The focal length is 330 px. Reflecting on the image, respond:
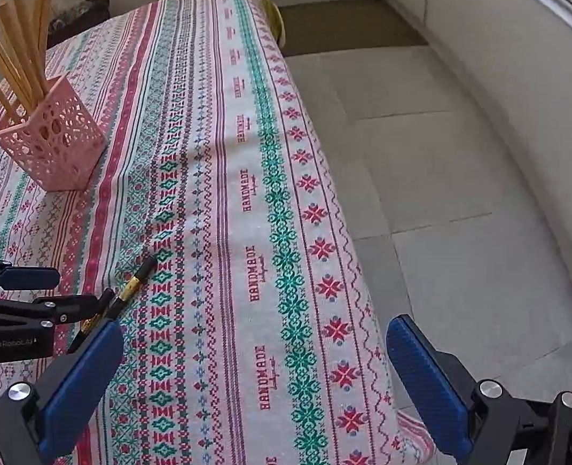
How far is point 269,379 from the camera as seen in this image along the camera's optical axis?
186 mm

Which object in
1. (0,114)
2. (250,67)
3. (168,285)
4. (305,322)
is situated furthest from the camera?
(0,114)

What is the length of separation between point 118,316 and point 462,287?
52.0 centimetres

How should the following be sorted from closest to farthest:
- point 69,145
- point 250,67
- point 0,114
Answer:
point 69,145 → point 250,67 → point 0,114

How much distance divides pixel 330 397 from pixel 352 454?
0.039 metres

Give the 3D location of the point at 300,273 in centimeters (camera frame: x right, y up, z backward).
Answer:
(1.0, -2.7, -21.7)

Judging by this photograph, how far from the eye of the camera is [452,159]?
63.3 centimetres

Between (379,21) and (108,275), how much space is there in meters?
1.135

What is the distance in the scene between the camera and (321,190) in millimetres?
250

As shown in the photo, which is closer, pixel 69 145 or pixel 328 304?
pixel 328 304

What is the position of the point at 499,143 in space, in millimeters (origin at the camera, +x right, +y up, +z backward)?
(512, 207, -642)

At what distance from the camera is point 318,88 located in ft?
2.536

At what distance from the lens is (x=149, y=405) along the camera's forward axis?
0.601 feet

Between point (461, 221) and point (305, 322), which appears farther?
point (461, 221)

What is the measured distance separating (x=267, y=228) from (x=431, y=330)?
0.386 m

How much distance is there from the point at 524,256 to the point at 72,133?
0.730 metres

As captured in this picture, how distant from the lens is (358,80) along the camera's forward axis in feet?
2.555

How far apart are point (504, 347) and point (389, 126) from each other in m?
0.512

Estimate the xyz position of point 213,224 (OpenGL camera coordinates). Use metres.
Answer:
(-0.054, 0.006, -0.244)

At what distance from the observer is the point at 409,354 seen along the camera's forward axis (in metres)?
0.094

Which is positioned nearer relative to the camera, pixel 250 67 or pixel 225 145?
pixel 225 145

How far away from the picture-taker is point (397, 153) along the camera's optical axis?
65.2 cm

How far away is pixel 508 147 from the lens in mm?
608
